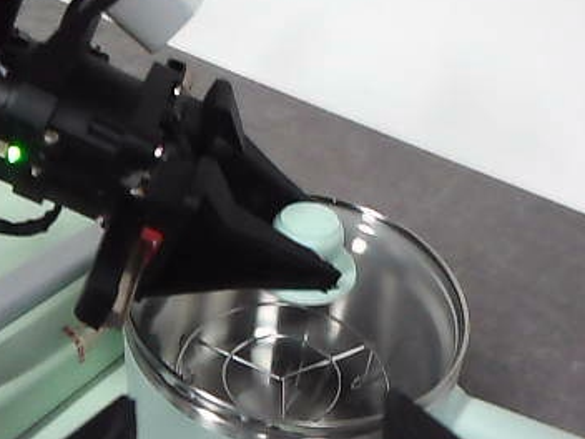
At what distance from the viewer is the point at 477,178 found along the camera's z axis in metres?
0.725

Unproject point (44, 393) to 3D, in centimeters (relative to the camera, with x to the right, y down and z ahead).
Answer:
(-12.5, 8.8, 37.1)

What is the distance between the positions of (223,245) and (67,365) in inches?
5.56

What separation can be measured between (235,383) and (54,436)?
0.315ft

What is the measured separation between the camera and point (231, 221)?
0.287m

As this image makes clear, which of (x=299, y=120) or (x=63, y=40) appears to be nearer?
(x=63, y=40)

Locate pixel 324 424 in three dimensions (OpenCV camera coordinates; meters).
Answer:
(0.013, 0.081, 0.293)

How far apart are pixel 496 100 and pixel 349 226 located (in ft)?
1.190

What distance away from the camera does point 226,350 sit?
38.6cm

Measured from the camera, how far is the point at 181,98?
1.014 feet

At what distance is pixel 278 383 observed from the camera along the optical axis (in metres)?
0.378

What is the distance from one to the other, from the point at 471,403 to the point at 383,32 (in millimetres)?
466

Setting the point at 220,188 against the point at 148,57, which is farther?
the point at 148,57

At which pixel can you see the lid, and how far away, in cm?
(403, 281), 38.0 cm

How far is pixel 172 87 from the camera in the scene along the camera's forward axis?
299 mm

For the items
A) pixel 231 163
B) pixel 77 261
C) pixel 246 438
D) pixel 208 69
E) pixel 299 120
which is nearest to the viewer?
pixel 246 438

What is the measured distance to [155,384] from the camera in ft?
1.001

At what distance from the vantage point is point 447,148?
744mm
